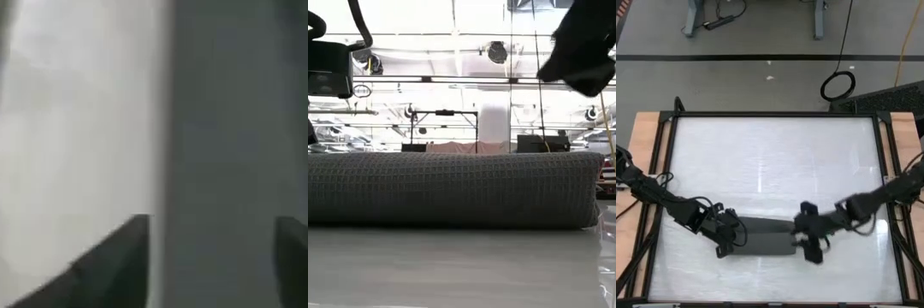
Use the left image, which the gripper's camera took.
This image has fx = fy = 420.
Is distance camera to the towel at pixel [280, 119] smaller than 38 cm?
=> Yes
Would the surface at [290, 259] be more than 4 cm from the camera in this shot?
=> Yes
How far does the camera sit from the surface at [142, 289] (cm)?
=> 8.9
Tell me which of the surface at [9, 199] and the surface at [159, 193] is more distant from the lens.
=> surface at [9, 199]
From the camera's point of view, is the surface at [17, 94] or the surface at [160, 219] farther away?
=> surface at [17, 94]
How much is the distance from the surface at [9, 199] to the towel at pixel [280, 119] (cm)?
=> 17.5
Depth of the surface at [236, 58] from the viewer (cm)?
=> 23.7
